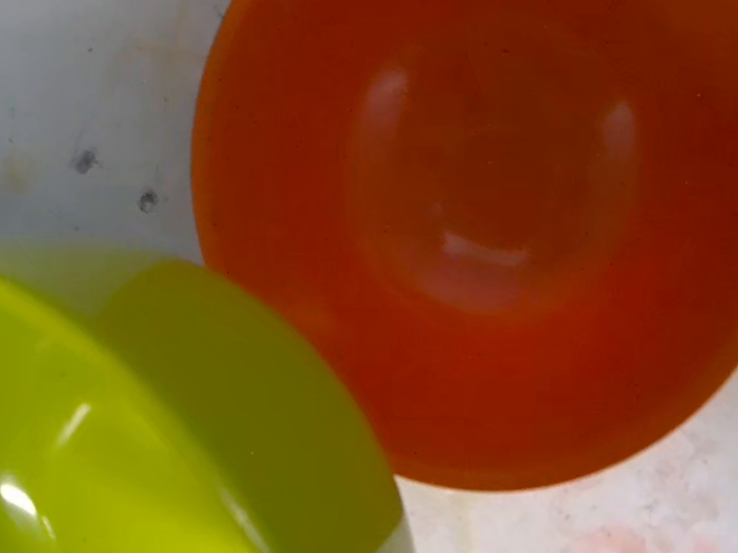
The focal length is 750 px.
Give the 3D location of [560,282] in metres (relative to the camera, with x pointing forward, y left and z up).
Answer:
(0.170, -0.043, -0.001)

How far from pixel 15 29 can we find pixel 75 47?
0.023m

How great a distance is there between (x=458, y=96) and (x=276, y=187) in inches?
1.88

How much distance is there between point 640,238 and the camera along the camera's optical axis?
16.1cm

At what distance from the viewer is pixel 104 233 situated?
0.749ft

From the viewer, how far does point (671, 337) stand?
14.4 centimetres

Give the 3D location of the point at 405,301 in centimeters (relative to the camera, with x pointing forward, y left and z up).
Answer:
(17.6, -0.9, -0.5)

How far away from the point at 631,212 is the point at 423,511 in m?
0.093

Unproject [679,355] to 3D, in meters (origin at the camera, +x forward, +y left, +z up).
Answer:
(0.141, -0.057, -0.013)

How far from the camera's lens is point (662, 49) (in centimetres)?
14.8

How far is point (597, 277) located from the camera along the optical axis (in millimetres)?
167

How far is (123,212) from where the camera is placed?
0.226 meters

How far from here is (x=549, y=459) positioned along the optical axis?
0.143m

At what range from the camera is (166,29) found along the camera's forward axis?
0.217m

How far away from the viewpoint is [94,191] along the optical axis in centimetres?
22.8
